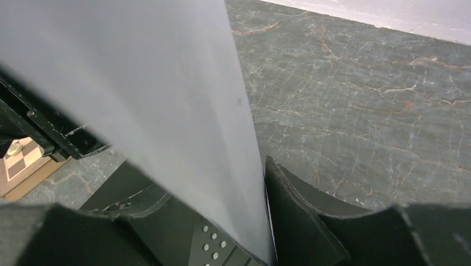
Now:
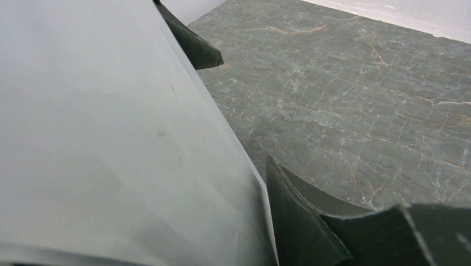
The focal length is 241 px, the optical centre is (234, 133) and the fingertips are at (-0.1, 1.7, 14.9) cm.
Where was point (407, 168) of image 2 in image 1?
[363, 158]
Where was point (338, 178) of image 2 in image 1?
[302, 176]
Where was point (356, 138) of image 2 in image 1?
[315, 134]
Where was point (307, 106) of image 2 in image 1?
[267, 106]
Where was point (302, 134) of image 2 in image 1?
[265, 136]
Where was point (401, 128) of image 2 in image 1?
[355, 120]
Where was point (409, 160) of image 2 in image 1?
[364, 150]
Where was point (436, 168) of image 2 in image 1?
[389, 154]
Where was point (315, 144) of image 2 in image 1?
[277, 145]
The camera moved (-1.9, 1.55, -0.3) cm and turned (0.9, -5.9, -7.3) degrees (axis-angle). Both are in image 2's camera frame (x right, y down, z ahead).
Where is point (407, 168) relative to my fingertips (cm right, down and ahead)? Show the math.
Match in image 1: (363, 158)
Lens distortion: small
Corrected for the turn = (363, 158) rotated by (-0.9, 5.9, 7.3) degrees = (392, 182)
Parallax in x = 392 - 407 = -15 px
Pixels from centre = 392 - 234 = 158 px
Depth = (focal length * move right - pixels from centre * move ahead) / parallax = (241 * (-1.9) - 158 * (-0.3)) / (-15) = (-457.9 - (-47.4)) / (-15) = -410.5 / (-15) = 27.4 cm
Right of the camera ≈ 20.0 cm
Down from the camera ≈ 4.0 cm
From the fingertips = (right, down, depth) - fingertips = (20.0, 4.0, 27.4) - (-0.1, 1.7, 14.9) = (20.1, 2.3, 12.5) cm
Would the fingertips close on that exact spot? no
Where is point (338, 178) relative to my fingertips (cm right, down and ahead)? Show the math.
Match in image 1: (302, 176)
Lens distortion: small
Corrected for the turn = (302, 176) rotated by (-0.9, 5.9, 7.3) degrees = (323, 192)
Parallax in x = 323 - 338 = -15 px
Pixels from centre = 323 - 234 = 89 px
Depth = (focal length * move right - pixels from centre * move ahead) / parallax = (241 * (-1.9) - 89 * (-0.3)) / (-15) = (-457.9 - (-26.7)) / (-15) = -431.2 / (-15) = 28.7 cm
Right of the camera = (x - centre x) * depth / focal length = (338 - 234) * 28.7 / 241 = 12.4 cm
Down from the camera = (y - centre y) * depth / focal length = (178 - 133) * 28.7 / 241 = 5.4 cm
From the fingertips = (right, down, depth) - fingertips = (12.4, 5.4, 28.7) - (-0.1, 1.7, 14.9) = (12.5, 3.7, 13.8) cm
Would the fingertips close on that exact spot? no
